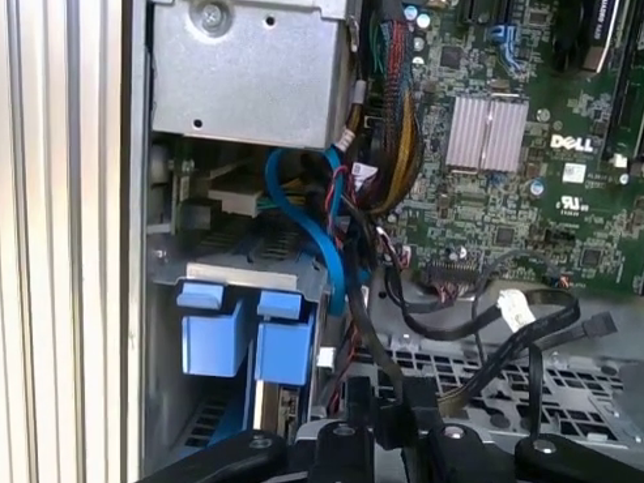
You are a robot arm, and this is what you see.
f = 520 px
### ok so the motherboard seen at (550,139) and the spot at (109,280), which one is further away from the camera in this shot
the spot at (109,280)

### The spot at (485,406) is how far from the camera?
0.297 m

### Give the depth of the spot at (627,325) relative to the camera.
0.341 m

### For my depth test, please say which of the spot at (431,182) and the spot at (165,368) is the farther object.
the spot at (431,182)

### I'd like the distance from the camera to the spot at (192,394).
0.293 m

